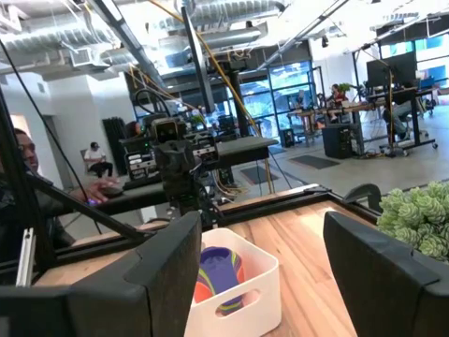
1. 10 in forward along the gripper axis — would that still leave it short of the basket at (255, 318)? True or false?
false
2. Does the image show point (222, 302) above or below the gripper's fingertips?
below
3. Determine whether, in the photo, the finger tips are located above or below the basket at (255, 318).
above
